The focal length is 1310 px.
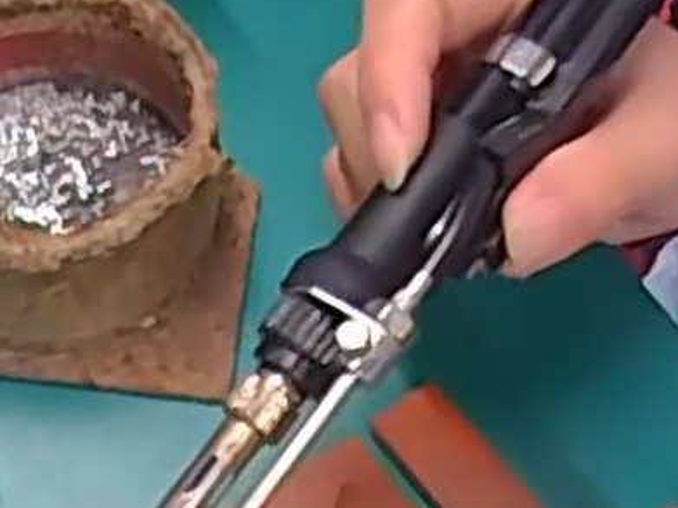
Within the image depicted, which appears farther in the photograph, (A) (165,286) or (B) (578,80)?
(A) (165,286)

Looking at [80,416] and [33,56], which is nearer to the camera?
[80,416]

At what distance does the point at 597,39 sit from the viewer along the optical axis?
0.262m

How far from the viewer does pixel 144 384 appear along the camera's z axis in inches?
11.90

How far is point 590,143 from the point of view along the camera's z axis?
258 mm

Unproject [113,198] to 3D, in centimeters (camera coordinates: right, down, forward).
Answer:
(-5.7, -1.4, 32.9)

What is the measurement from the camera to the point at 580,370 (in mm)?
308

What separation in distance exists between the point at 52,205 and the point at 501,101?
123 millimetres

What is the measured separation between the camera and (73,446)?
29.5cm

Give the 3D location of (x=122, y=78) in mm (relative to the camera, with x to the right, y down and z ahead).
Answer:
(-57, -46, 344)

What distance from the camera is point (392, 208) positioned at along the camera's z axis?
0.250 meters

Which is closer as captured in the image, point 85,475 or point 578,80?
point 578,80

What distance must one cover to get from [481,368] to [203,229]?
0.074 m

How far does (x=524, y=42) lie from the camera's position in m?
0.263

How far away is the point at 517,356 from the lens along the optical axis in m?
0.307

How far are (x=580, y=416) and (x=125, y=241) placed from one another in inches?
4.42

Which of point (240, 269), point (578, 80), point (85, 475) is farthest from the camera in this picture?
point (240, 269)

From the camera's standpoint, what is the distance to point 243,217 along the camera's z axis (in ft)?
1.078

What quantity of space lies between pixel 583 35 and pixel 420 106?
0.121 ft

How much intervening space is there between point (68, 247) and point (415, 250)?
77mm

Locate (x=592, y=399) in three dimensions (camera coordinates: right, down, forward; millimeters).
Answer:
(58, 34, 308)

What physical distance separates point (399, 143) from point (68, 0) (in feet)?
0.365

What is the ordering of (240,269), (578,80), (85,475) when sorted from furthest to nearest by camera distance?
(240,269) > (85,475) > (578,80)
